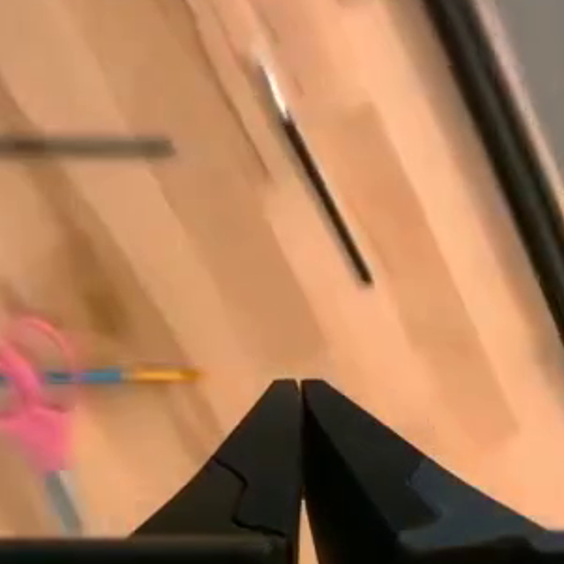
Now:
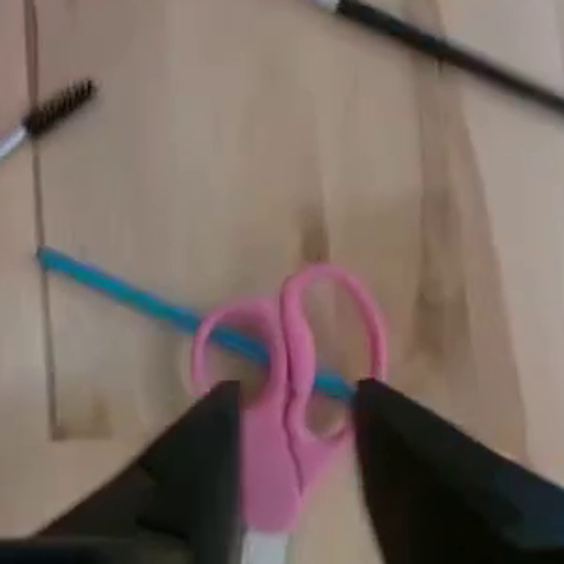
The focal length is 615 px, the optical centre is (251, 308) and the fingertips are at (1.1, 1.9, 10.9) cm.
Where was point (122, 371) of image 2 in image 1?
out of view
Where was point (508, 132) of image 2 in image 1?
[104, 177]
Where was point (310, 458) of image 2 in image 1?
[58, 423]
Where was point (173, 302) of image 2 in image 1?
out of view
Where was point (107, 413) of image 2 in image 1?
out of view
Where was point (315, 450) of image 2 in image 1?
[57, 419]
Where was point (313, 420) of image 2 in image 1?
[50, 402]
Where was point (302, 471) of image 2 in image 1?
[54, 433]
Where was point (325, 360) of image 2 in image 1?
[43, 366]
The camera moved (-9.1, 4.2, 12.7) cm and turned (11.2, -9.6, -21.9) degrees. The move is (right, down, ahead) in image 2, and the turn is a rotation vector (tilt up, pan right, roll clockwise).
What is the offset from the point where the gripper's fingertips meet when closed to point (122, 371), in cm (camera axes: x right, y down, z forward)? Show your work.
Match in image 1: out of view, so can't triangulate
Depth: about 18.3 cm
Right of the camera = (x - centre x) * depth / focal length = (122 - 251) * 18.3 / 615 = -3.8 cm
Down from the camera = (y - centre y) * depth / focal length = (371 - 308) * 18.3 / 615 = 1.9 cm
Offset = (right, down, depth) - fingertips = (-3.8, 1.9, 18.3) - (1.1, 1.9, 10.9) = (-4.9, 0.0, 7.4) cm
Between the fingers? no
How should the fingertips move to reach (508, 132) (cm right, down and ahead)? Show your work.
Match in image 1: (104, 177)
Lens distortion: small
Without the rotation = (104, 177) rotated by (-11.2, 9.6, 21.9) degrees = (244, 274)
Parallax in x = 244 - 508 = -264 px
Pixels from centre = 244 - 251 = -7 px
Depth = (focal length * move right - pixels from centre * move ahead) / parallax = (615 * (-9.1) - (-7) * 12.7) / (-264) = (-5596.5 - (-88.9)) / (-264) = -5507.6 / (-264) = 20.9 cm
Right of the camera = (x - centre x) * depth / focal length = (508 - 251) * 20.9 / 615 = 8.7 cm
Down from the camera = (y - centre y) * depth / focal length = (132 - 308) * 20.9 / 615 = -6.0 cm
Offset = (right, down, depth) - fingertips = (8.7, -6.0, 20.9) - (1.1, 1.9, 10.9) = (7.6, -7.9, 10.0) cm
Between the fingers? no
